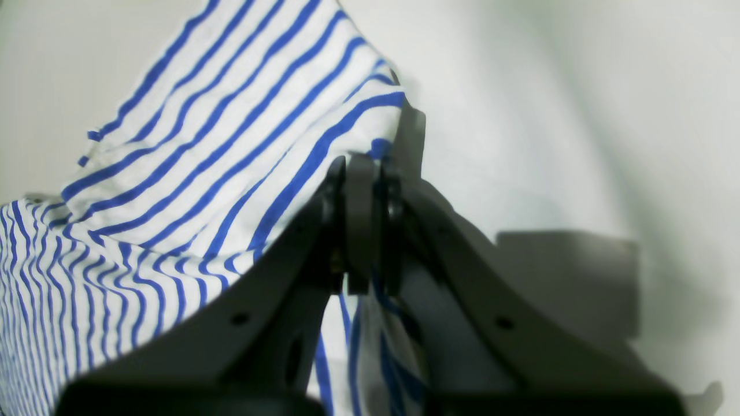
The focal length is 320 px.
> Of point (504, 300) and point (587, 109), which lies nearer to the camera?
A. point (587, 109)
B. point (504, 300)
B.
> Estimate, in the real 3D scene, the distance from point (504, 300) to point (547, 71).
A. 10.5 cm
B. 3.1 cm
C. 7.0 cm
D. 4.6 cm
A.
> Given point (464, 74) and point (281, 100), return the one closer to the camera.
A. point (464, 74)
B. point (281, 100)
A.
